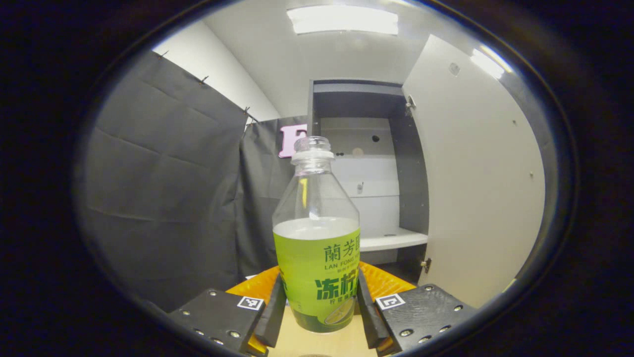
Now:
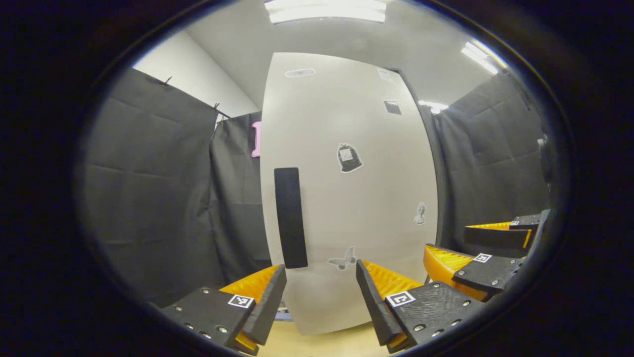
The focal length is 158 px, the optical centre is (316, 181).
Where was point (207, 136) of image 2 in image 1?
[238, 135]
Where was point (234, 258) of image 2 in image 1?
[251, 247]
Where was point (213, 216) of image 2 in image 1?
[237, 207]
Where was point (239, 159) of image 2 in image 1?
[267, 158]
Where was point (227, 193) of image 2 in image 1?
[253, 186]
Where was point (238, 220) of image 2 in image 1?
[261, 210]
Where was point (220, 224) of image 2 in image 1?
[243, 213]
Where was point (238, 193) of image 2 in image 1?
[264, 186]
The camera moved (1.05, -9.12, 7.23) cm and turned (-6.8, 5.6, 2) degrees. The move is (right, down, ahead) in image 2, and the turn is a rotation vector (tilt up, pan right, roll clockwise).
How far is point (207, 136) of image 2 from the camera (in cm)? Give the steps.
Match in image 1: (238, 135)
Lens distortion: too large to triangulate
Depth by eye ≈ 55.4 cm
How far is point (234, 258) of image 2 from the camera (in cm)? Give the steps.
Match in image 1: (251, 247)
Lens distortion: too large to triangulate
Depth by eye ≈ 49.0 cm
